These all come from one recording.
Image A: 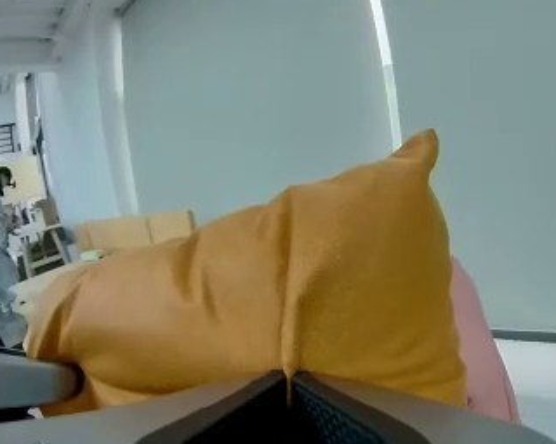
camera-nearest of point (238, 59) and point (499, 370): Point (499, 370).
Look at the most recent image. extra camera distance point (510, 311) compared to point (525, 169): 0.100 m.
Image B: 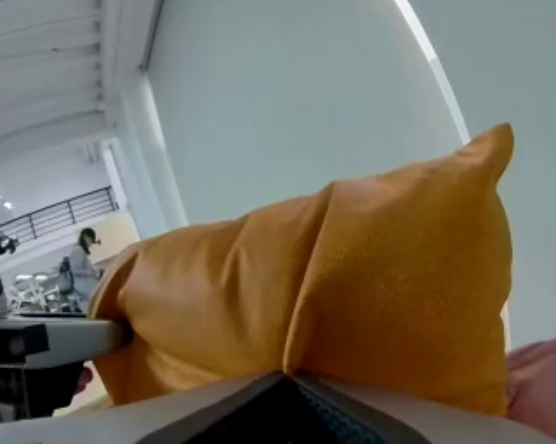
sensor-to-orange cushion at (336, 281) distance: 0.103 m.
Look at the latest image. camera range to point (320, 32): 0.626 m.
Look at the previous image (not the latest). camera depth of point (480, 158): 0.675 m.
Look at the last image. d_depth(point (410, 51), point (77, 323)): 0.325 m.
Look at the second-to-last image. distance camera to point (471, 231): 0.736 m.
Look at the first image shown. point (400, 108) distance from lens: 0.779 m.
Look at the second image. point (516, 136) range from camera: 0.335 m.
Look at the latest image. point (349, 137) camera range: 0.672 m.
